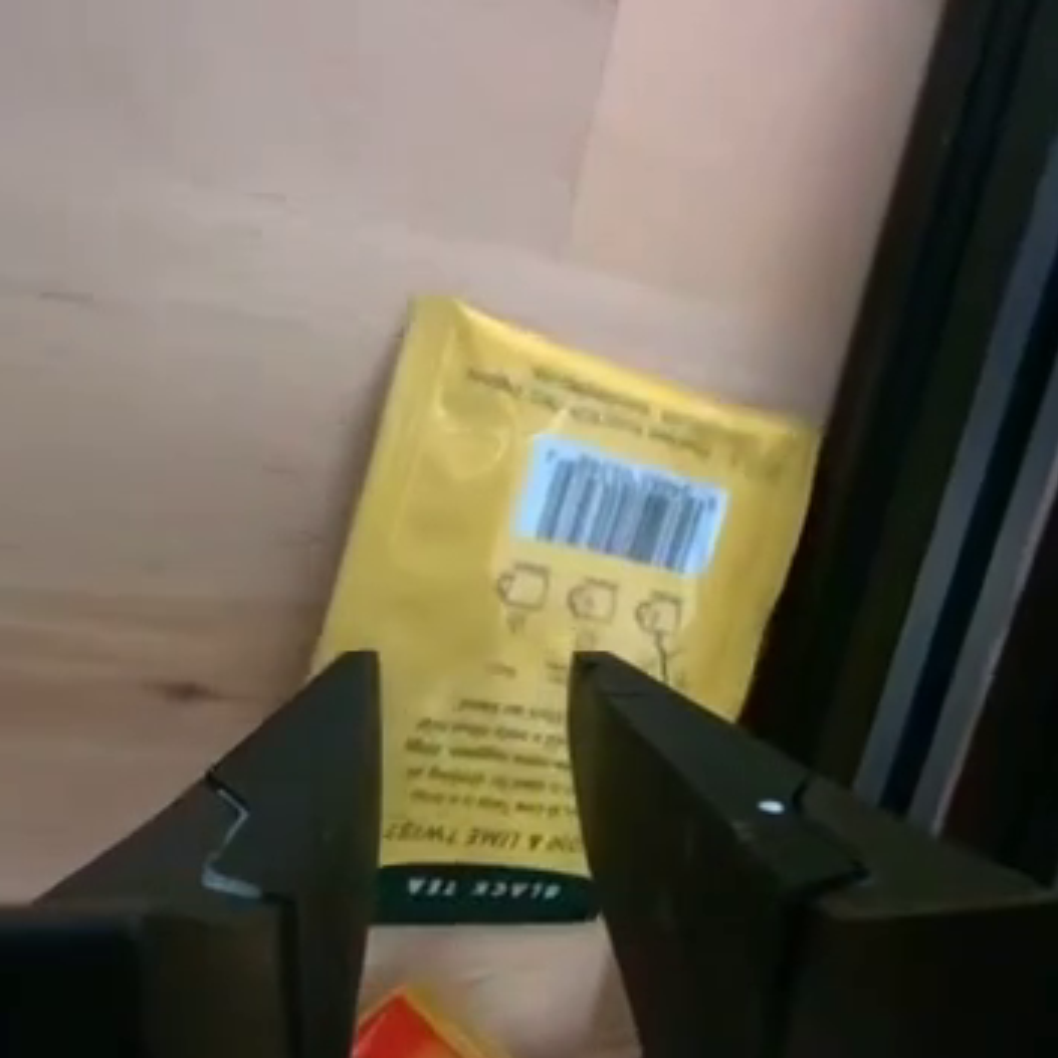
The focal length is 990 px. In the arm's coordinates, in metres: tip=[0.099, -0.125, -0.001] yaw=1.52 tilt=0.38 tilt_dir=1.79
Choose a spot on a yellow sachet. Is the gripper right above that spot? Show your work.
Yellow sachet: pixel (583, 498)
Where the gripper would land: (446, 667)
Gap right in the picture ≈ 0.019 m
Gap up in the picture ≈ 0.020 m
Picture right, in the arm's axes = (cos(yaw), sin(yaw)) = (cos(1.52), sin(1.52)) = (0.051, 0.999)
Picture up, in the arm's axes = (-sin(yaw), cos(yaw)) = (-0.999, 0.051)
Move = gap right × picture right + gap up × picture up = 0.019 × (0.051, 0.999) + 0.020 × (-0.999, 0.051) = (-0.019, 0.020) m
Target = tip + move = (0.099, -0.125) + (-0.019, 0.020) = (0.080, -0.105) m
Length of the move = √((-0.019)² + 0.020²) = 0.028 m
Lined up (within 0.02 m)? 0.028 ≥ 0.02, so no
